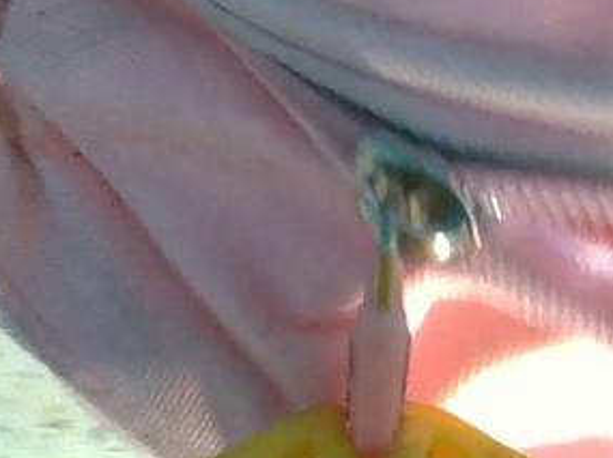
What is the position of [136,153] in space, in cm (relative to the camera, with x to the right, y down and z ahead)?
(-2.9, -1.3, 14.6)

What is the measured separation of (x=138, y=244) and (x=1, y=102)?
37 millimetres

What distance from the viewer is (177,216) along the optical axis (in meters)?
0.143

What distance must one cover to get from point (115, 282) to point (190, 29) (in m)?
0.046

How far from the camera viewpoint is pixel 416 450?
0.082m

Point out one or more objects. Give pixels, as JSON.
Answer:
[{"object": "metal slider", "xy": [414, 216]}]

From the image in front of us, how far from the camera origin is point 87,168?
0.152 metres

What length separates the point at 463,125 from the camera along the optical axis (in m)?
0.127

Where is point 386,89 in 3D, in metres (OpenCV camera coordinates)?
(0.013, -0.022, 0.129)

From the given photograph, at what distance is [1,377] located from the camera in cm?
17.4

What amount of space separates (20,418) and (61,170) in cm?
5.4

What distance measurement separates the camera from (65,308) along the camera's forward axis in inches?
5.95

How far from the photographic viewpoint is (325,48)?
13.2 centimetres

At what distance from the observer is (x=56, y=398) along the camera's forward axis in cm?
17.6

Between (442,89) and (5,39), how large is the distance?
81mm
